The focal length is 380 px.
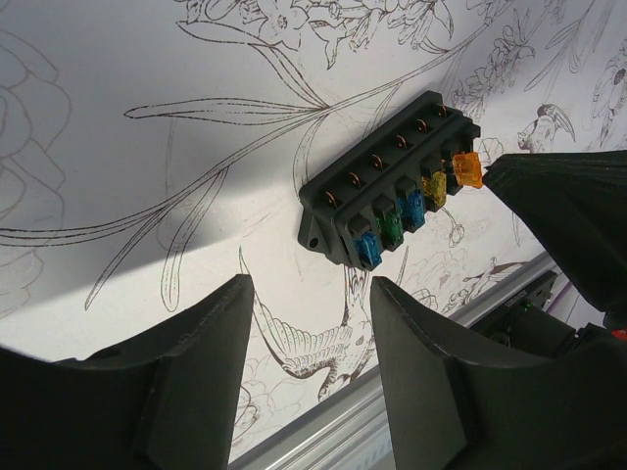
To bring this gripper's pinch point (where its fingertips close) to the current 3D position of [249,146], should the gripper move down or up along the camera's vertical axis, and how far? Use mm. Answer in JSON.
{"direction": "up", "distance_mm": 54}

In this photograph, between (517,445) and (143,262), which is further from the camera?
(143,262)

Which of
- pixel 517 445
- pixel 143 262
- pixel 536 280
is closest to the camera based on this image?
pixel 517 445

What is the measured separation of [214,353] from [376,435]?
0.333m

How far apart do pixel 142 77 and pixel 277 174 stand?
0.065m

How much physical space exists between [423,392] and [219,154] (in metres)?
0.110

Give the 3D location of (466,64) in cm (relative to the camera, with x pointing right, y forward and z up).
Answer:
(8.6, 21.3, 9.7)

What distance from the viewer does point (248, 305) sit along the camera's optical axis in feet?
0.457

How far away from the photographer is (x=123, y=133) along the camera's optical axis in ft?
0.402

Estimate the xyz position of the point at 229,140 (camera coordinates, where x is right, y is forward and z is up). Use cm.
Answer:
(-3.2, 14.7, 3.7)

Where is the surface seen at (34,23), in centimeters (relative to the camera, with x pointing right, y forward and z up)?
(-7.2, 9.9, 5.5)

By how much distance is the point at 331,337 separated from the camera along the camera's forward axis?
9.91 inches

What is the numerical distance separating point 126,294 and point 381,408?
284mm

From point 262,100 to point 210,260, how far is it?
0.070 meters

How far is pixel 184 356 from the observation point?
0.072m

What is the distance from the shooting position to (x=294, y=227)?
18.7cm

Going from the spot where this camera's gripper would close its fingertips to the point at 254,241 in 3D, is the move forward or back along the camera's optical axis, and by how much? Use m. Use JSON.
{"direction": "forward", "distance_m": 0.026}

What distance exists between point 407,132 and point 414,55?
37 mm

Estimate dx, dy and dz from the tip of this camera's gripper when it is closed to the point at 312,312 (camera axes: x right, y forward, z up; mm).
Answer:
(5, 77, -27)

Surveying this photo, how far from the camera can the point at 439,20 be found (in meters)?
0.186

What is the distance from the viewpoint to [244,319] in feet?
0.434

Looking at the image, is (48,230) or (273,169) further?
(273,169)

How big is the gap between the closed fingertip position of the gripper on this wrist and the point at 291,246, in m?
0.044

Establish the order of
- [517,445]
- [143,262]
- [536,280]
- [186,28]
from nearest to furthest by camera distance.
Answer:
[517,445], [186,28], [143,262], [536,280]

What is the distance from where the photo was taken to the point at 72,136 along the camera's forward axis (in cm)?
11.4

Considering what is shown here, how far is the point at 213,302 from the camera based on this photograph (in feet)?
0.361

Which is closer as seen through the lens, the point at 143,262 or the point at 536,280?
the point at 143,262
